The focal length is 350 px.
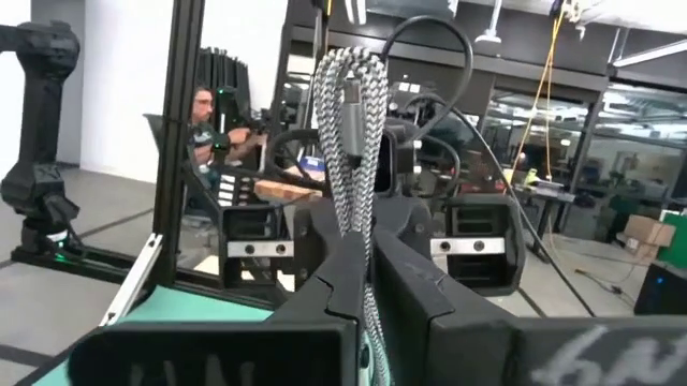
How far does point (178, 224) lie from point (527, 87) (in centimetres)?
424.4

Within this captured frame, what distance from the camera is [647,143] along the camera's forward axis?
13.091ft

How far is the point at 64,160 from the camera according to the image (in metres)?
4.06

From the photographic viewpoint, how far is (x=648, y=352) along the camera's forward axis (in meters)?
0.04

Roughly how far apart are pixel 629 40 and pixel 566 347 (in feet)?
16.30

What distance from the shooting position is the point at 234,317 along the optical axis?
0.54 meters

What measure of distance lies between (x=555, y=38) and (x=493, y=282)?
14.757 feet

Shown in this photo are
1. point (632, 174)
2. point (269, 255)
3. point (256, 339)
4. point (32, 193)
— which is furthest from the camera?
point (632, 174)

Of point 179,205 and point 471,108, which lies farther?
point 471,108

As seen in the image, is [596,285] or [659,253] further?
[659,253]

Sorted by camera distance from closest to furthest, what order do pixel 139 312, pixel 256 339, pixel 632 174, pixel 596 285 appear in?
1. pixel 256 339
2. pixel 139 312
3. pixel 596 285
4. pixel 632 174

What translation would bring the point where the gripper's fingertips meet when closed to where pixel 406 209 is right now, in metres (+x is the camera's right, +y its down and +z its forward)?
(0.025, -0.007, 0.080)

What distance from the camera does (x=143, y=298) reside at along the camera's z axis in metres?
0.55

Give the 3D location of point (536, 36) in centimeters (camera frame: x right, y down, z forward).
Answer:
(211.0, -165.1, 372.2)

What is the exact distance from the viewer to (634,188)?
411.2 cm

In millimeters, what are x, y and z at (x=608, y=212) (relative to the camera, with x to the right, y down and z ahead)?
(3274, 290, 4212)

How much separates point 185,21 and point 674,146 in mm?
5345

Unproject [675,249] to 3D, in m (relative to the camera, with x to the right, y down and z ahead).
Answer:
(3.628, 0.654, 3.723)

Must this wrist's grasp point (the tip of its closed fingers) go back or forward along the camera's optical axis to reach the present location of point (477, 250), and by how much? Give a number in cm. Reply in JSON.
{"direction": "forward", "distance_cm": 9.4}

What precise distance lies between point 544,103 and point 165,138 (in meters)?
4.37

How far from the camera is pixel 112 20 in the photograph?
12.135ft

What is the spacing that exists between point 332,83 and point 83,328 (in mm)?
550

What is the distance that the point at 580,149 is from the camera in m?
3.99

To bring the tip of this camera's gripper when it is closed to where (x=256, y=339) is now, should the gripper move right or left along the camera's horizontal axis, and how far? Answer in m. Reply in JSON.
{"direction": "left", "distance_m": 0.019}

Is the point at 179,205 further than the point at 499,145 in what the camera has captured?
No

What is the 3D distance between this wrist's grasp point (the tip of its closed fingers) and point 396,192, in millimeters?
93

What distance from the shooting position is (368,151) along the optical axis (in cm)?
10.9
